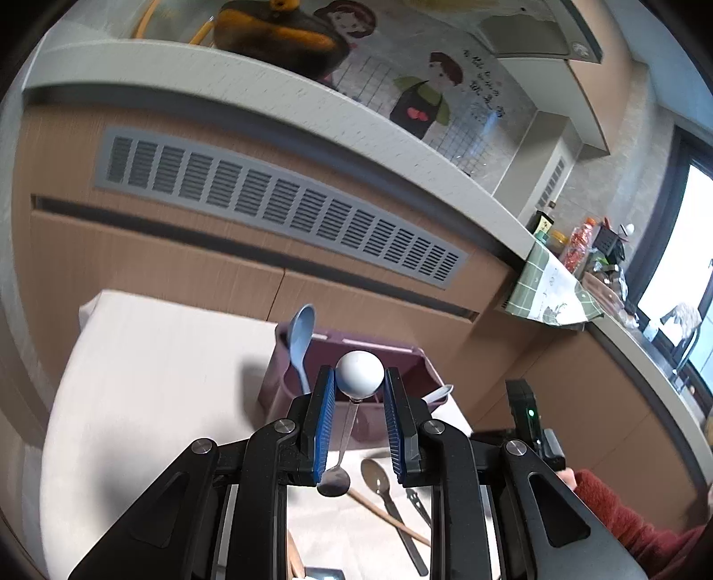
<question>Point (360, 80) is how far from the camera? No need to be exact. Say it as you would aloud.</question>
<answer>sixty-seven centimetres</answer>
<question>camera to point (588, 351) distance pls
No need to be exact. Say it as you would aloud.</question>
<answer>sixty-three centimetres</answer>
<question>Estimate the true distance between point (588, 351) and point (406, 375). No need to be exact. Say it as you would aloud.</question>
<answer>seventy-three centimetres</answer>
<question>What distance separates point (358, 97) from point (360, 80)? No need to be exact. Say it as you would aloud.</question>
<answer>six centimetres</answer>
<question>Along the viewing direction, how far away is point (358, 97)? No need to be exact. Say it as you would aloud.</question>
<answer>seventy-one centimetres</answer>
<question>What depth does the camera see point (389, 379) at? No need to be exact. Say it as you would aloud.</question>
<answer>eleven centimetres</answer>
